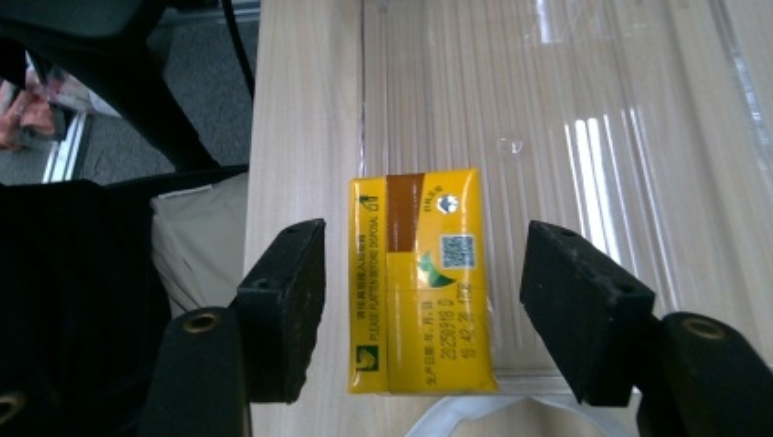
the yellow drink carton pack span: 0.06 meters
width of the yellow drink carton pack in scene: 0.04 meters
